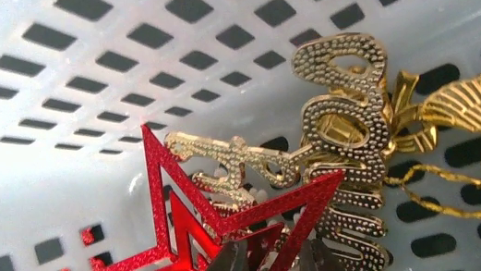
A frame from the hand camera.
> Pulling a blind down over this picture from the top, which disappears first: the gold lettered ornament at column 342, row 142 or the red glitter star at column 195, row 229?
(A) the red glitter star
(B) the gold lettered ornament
B
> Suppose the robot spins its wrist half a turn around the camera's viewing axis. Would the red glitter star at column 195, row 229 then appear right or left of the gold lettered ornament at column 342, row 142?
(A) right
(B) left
A
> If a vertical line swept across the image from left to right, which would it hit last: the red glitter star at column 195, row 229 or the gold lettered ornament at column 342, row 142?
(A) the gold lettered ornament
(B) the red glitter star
A
